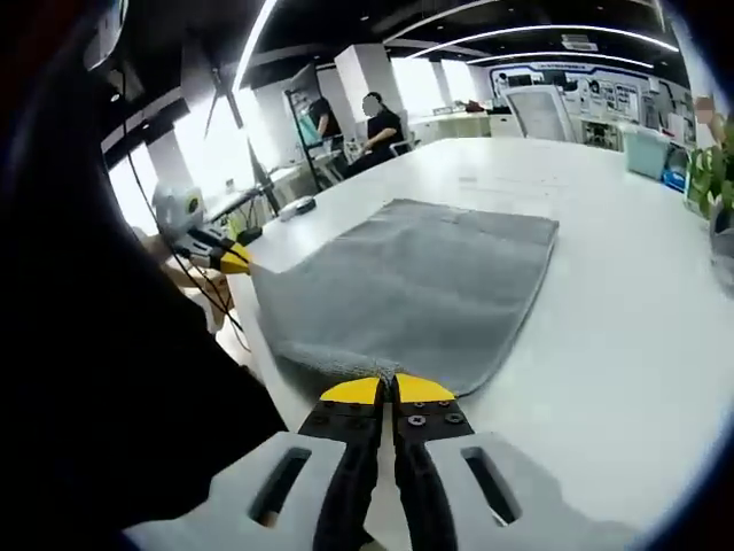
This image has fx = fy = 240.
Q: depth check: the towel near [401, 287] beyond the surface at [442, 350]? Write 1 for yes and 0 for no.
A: 1
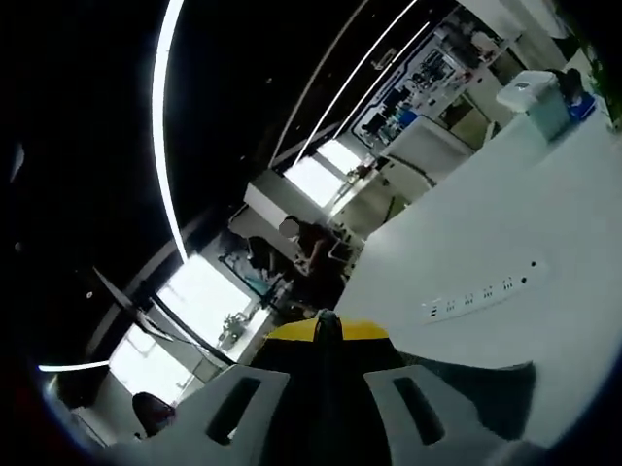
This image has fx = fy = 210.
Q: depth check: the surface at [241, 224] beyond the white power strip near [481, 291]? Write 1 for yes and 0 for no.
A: 1
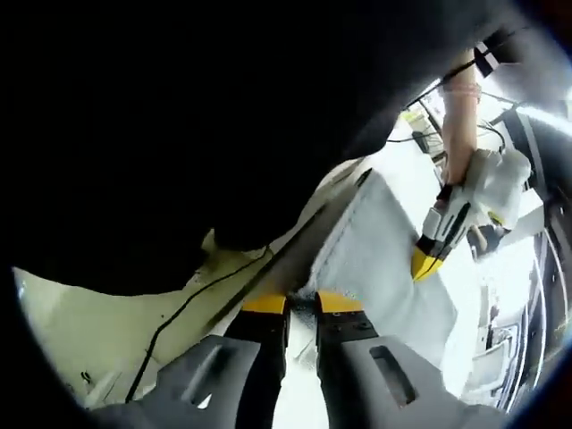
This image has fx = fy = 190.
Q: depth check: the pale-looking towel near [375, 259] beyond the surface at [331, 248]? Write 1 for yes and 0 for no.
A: 1
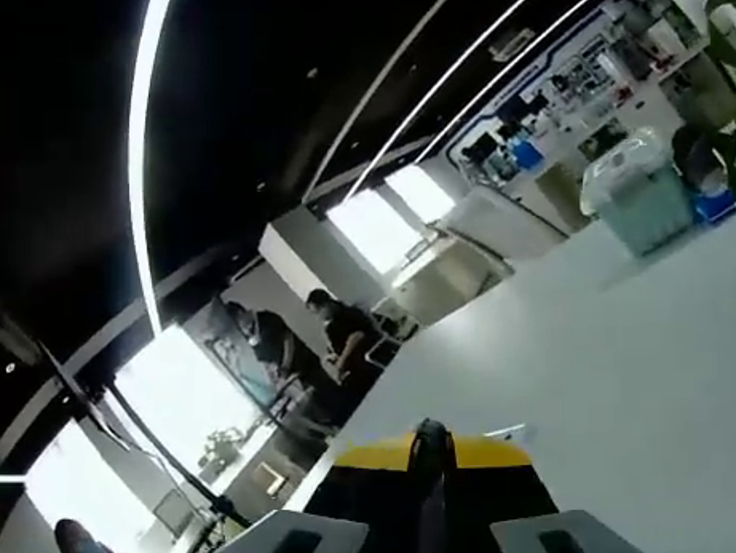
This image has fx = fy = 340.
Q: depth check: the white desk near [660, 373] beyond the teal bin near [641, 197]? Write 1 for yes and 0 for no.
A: 0
